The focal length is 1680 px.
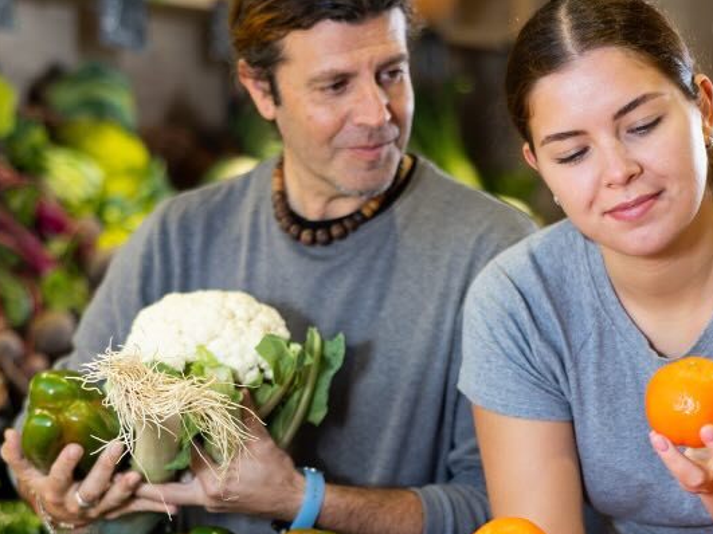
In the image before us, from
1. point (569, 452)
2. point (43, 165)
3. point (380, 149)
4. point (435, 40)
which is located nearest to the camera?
point (569, 452)

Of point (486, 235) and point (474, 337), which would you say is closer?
point (474, 337)

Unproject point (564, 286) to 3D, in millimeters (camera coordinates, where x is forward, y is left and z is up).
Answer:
(2140, -266, -25)

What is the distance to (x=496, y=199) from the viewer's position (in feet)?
8.73

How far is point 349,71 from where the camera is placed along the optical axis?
246 cm

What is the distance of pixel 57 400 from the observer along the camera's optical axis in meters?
2.28

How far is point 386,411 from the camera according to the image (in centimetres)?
256

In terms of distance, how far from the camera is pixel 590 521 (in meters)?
2.22

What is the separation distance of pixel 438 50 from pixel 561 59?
9.78 feet

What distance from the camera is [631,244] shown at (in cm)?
190

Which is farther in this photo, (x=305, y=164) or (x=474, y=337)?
(x=305, y=164)

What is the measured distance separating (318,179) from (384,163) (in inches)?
4.5

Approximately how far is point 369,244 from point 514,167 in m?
2.63

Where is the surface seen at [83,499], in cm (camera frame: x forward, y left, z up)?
(226, 37, -31)

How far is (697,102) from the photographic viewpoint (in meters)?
1.98

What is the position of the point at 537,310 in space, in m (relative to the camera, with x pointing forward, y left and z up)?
(2.13, -0.23, -0.06)

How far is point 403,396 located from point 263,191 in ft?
1.39

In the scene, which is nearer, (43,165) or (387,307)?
(387,307)

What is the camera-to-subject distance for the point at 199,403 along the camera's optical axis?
7.16ft

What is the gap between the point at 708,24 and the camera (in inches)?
215

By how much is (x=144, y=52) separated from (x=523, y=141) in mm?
2636

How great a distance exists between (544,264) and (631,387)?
20 cm

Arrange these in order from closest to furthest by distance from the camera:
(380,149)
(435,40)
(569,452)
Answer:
(569,452)
(380,149)
(435,40)
